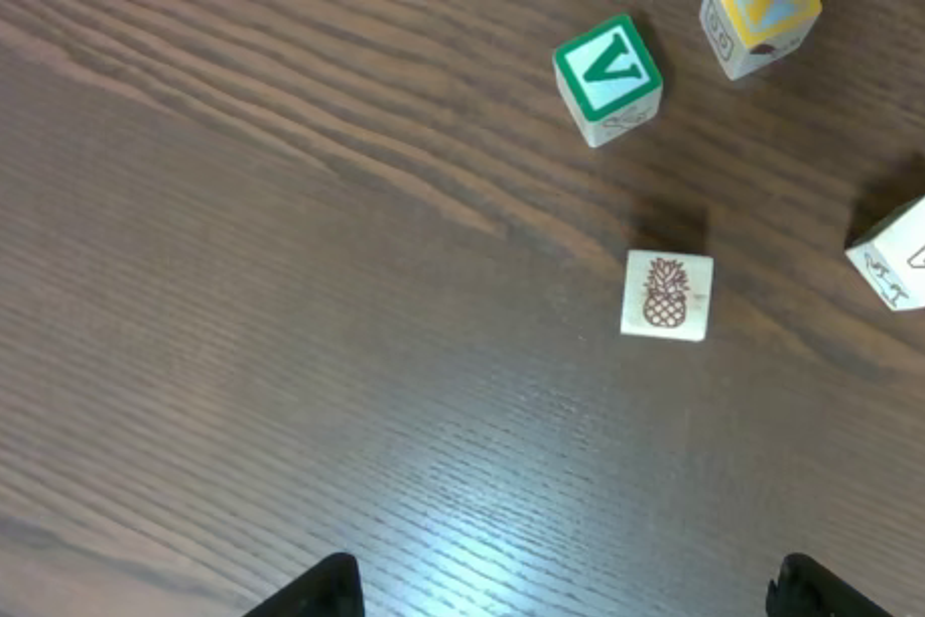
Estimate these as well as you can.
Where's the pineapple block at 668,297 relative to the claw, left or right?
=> right
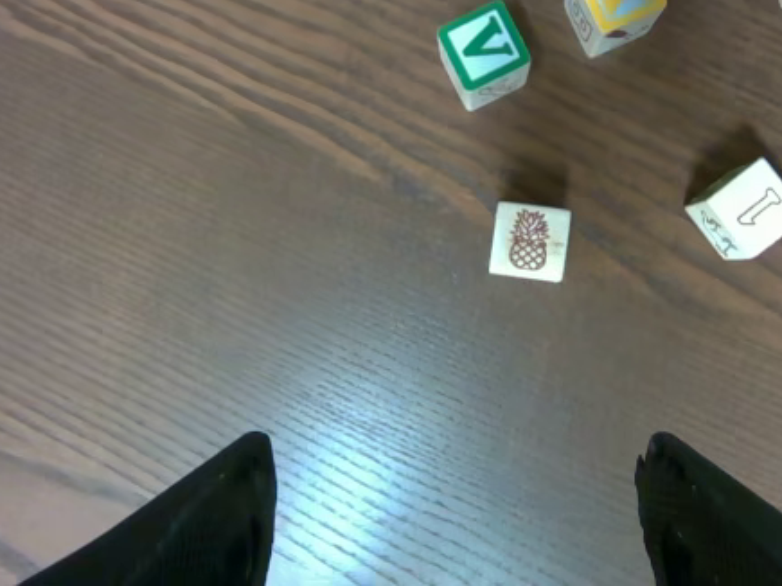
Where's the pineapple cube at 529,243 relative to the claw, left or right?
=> right
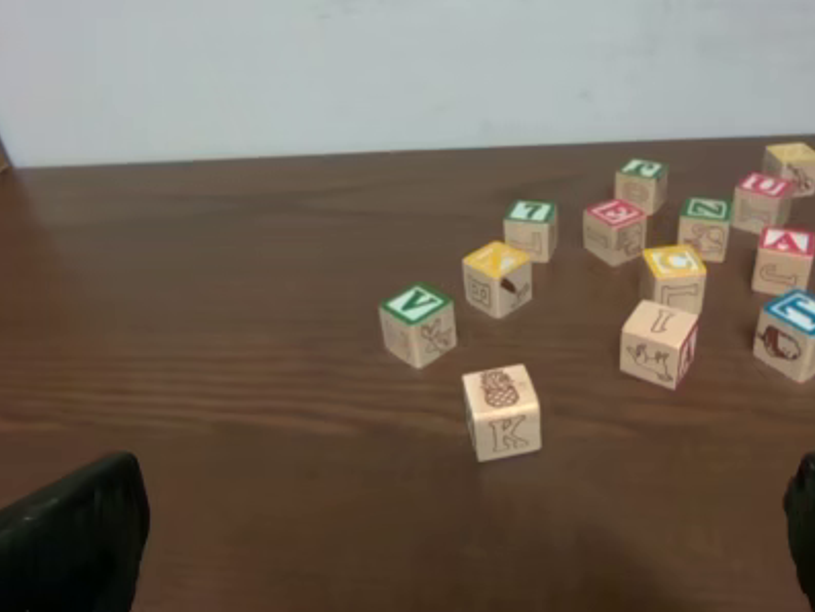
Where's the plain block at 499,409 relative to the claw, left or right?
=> right
